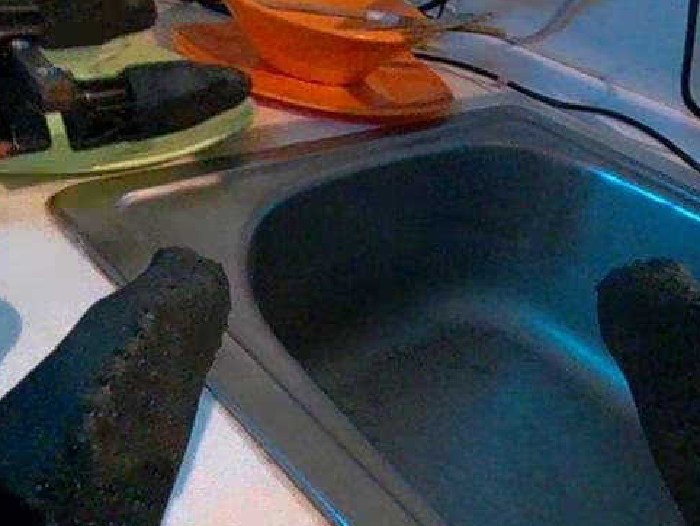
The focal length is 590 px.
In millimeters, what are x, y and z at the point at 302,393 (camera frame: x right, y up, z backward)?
(-16, -43, -200)

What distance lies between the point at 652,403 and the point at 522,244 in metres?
0.410

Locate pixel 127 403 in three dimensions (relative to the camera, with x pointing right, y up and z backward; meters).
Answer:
(-0.025, -0.016, -0.068)

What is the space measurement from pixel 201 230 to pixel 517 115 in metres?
0.331

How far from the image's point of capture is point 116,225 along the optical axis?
25.5 centimetres

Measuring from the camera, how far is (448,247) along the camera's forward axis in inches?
18.48

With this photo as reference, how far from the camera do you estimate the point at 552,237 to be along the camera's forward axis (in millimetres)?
472

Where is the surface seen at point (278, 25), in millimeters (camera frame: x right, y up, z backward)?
(-49, 163, -391)

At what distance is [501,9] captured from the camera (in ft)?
1.806

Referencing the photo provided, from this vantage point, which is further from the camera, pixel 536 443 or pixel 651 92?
pixel 651 92

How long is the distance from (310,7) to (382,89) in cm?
8.5

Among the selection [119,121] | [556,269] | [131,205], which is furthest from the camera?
[556,269]

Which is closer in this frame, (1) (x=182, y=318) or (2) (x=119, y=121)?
(1) (x=182, y=318)

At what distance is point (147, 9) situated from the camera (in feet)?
0.922

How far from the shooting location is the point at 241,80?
0.249 m

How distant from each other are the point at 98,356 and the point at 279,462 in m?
0.118

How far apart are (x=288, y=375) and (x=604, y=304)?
0.425ft

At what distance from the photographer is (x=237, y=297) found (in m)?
0.235

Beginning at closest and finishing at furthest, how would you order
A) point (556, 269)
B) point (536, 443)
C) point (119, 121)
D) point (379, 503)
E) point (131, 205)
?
point (379, 503) → point (119, 121) → point (131, 205) → point (536, 443) → point (556, 269)

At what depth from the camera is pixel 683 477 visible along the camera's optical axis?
0.260ft

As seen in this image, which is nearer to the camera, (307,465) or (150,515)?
(150,515)

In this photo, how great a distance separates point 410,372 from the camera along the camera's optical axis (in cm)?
45.2

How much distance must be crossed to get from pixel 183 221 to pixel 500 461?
0.271 metres
